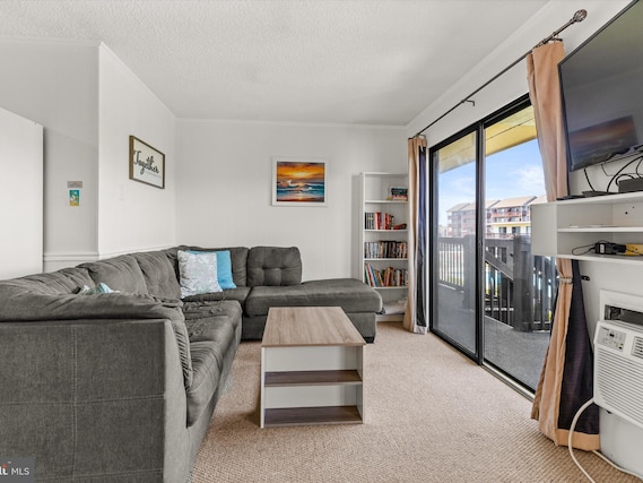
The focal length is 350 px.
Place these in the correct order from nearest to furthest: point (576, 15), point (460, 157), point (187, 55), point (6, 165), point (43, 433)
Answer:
1. point (43, 433)
2. point (576, 15)
3. point (6, 165)
4. point (187, 55)
5. point (460, 157)

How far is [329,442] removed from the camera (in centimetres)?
183

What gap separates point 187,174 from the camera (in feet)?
14.2

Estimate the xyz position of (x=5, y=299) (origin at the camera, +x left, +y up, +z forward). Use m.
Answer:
(1.16, -0.21, 1.25)

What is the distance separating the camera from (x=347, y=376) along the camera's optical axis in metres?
2.10

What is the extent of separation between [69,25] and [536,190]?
335 centimetres

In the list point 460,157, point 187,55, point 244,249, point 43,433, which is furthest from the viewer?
point 244,249

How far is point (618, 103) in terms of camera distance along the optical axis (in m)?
1.52

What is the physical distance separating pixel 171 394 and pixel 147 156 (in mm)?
2801

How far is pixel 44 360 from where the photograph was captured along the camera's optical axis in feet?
3.93

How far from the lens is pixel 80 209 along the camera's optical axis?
2.56 meters

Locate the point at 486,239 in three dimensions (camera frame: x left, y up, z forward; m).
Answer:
(-1.38, 0.02, 2.91)

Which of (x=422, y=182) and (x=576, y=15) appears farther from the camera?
(x=422, y=182)

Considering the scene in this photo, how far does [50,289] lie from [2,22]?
6.65 ft

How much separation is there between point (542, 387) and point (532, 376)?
0.62 meters

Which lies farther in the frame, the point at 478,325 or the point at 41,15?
the point at 478,325

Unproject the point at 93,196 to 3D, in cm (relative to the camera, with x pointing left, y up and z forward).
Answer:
(172, 34, 258)

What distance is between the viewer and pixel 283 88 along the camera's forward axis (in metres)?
3.35

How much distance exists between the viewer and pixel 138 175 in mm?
3212

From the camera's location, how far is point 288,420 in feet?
6.56

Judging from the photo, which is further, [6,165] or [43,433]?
[6,165]

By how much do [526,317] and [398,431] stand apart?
1342 millimetres

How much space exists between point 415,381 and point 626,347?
54.6 inches
